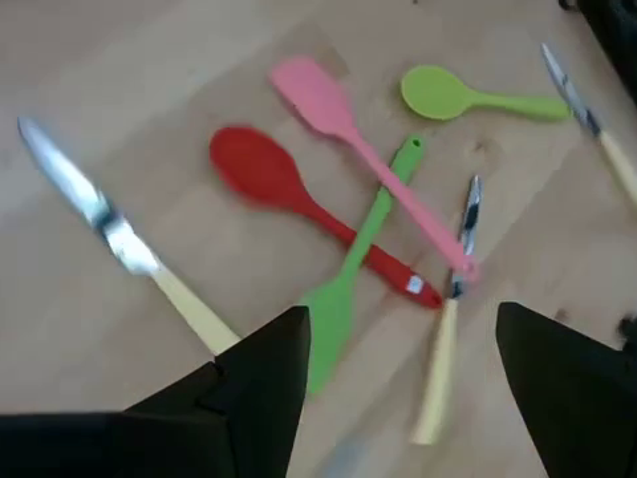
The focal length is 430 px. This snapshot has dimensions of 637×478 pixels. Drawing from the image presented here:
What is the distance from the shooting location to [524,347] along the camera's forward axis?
0.086 meters

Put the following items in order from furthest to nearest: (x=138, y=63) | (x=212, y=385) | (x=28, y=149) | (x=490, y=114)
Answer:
(x=490, y=114) → (x=138, y=63) → (x=28, y=149) → (x=212, y=385)

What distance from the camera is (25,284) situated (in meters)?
0.233

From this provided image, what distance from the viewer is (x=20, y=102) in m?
0.242

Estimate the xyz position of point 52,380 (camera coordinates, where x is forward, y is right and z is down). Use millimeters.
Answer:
(233, -136, 73)

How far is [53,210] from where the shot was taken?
0.791 ft

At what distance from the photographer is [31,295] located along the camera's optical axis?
0.766 ft

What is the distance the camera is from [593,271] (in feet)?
1.293

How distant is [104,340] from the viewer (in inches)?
9.55

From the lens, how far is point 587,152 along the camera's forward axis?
40.6 cm

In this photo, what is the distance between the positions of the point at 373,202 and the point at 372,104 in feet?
0.246

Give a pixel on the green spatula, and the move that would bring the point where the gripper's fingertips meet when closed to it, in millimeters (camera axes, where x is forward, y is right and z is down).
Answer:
(354, 259), offset (175, 4, -7)

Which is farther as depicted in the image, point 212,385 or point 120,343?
point 120,343

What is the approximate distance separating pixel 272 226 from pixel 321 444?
0.145 m

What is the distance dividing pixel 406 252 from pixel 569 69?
273mm

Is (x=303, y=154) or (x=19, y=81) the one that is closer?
(x=19, y=81)

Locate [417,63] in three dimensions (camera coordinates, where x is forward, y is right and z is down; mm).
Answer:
(340, 80, -142)

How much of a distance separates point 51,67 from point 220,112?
9.1 centimetres
